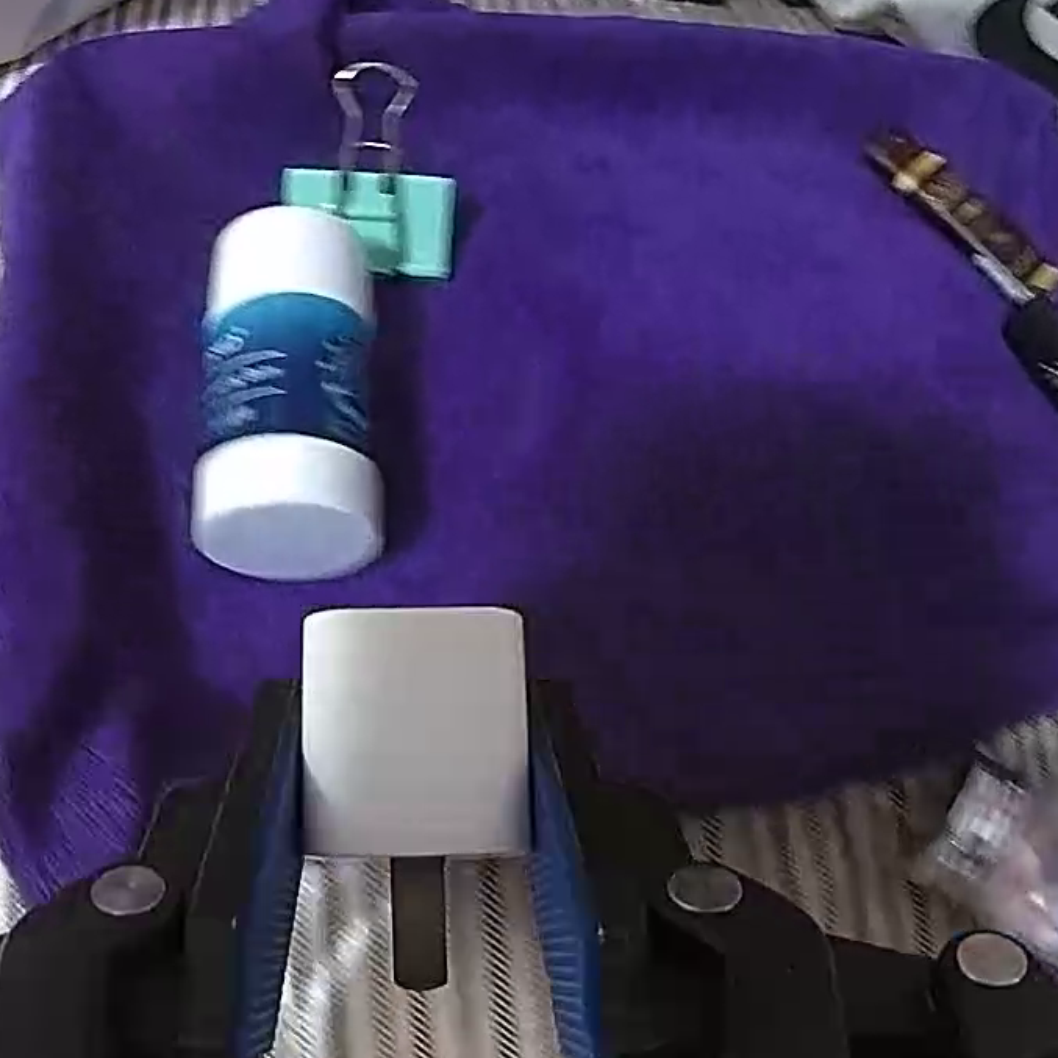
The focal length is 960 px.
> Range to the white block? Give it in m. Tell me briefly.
Depth: 0.103 metres.
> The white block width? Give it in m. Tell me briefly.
Probably around 0.025 metres.
